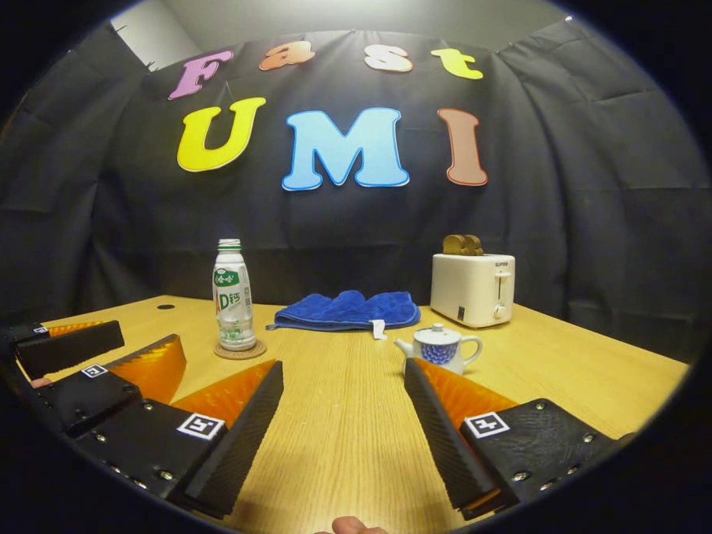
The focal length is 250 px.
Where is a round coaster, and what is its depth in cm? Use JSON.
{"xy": [254, 351], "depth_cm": 36.3}
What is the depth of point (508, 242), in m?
0.651
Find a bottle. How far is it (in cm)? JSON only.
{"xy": [230, 280], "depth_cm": 35.3}
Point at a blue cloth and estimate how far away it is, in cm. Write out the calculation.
Location: (321, 314)
Opposite edges: (275, 314), (417, 306)
Apparent span = sqrt((417 - 275)^2 + (314 - 306)^2) = 142 px
Real span ≈ 31.5 cm
Distance = focal length * real span / apparent span = 250 * 31.5 / 142 = 55.5 cm
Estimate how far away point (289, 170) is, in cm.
67.7
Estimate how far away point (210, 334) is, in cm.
42.8
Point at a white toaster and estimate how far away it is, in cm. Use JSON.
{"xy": [471, 279], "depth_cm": 44.6}
